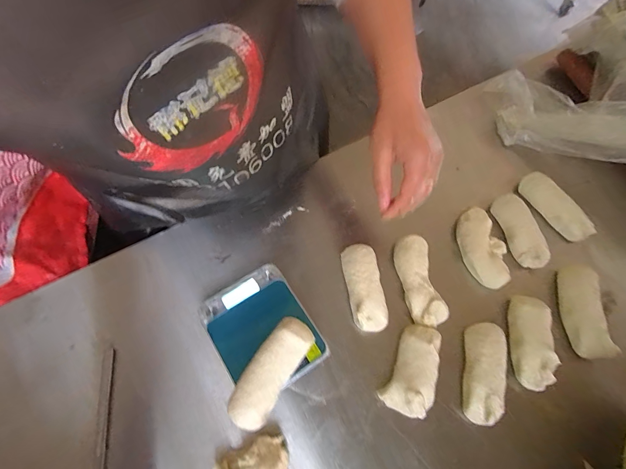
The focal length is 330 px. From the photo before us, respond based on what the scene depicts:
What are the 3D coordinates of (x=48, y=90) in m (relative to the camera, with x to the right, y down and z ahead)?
(-0.116, -0.063, 0.143)

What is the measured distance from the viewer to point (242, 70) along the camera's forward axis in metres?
0.214

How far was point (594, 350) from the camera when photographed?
1.242ft

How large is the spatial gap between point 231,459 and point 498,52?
2064 millimetres

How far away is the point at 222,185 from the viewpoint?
310mm

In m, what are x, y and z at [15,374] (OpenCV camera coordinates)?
(-0.328, 0.155, 0.360)

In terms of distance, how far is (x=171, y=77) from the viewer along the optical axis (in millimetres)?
185

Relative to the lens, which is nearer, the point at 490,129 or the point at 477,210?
the point at 477,210

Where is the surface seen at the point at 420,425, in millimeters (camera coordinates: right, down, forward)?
(151, 269, 459)

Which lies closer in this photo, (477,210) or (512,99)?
(477,210)

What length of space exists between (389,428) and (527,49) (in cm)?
199.0

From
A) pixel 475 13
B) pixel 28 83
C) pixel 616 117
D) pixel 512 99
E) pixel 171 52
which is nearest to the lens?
pixel 28 83

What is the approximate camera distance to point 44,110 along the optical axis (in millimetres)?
151

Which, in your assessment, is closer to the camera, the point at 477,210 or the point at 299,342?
the point at 299,342

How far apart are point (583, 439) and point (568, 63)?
588 millimetres

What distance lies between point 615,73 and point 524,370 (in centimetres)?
48.1

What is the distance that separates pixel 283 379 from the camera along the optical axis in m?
0.312

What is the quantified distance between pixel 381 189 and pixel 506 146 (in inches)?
12.59

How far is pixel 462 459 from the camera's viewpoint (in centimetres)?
41.7

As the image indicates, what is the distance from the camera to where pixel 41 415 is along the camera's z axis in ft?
1.170

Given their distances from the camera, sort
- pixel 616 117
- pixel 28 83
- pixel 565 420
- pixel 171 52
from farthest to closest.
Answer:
pixel 616 117, pixel 565 420, pixel 171 52, pixel 28 83

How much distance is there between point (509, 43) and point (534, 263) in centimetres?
181.9

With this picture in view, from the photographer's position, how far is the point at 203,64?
195 mm
